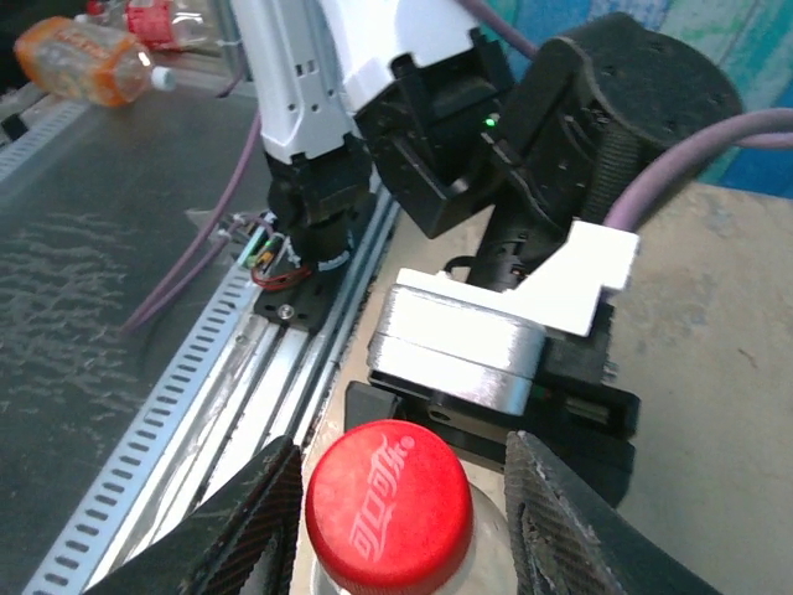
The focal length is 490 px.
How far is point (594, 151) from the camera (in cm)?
16.0
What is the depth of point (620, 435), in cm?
16.3
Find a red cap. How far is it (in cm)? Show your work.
Pixel: (388, 505)
Opposite edges: (306, 506), (472, 506)
Size in the image = 472 − 306 = 166 px
Physical size ≈ 2.9 cm
Distance = focal length × physical size ÷ size in the image = 490 × 2.9 ÷ 166 = 8.6 cm
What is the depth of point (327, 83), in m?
0.37
